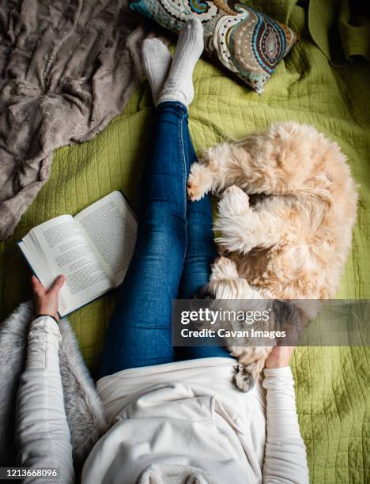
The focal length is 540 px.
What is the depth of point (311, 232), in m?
1.32
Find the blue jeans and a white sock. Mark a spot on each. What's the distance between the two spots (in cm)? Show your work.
Blue jeans: pixel (163, 255), depth ≈ 127.5 cm
White sock: pixel (184, 64), depth ≈ 151.2 cm
Difference in the image plane ≈ 53.5 cm
Depth difference = 151.2 - 127.5 = 23.7 cm
Total distance = √(difference in the image plane² + depth difference²) = √(53.5² + 23.7²) = 58.5 cm
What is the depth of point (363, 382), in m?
1.28
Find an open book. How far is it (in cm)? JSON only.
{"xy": [83, 250], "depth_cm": 134.8}
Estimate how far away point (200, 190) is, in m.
1.38
